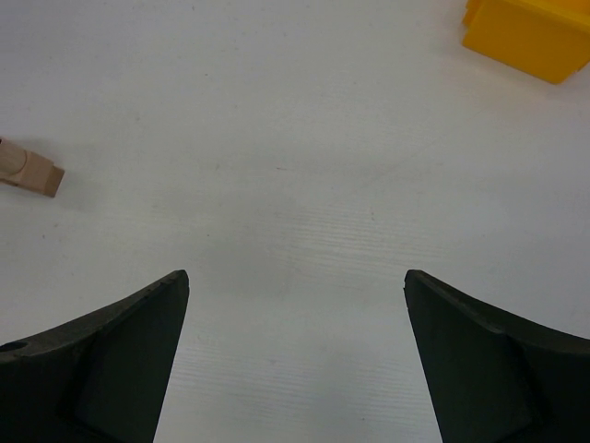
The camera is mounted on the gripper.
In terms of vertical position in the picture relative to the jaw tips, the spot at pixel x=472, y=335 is further down.
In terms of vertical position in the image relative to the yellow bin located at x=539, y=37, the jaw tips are further down.
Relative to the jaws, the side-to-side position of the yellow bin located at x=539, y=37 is 20.4 centimetres right.
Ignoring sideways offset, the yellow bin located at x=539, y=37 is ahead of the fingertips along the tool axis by 23.9 centimetres.
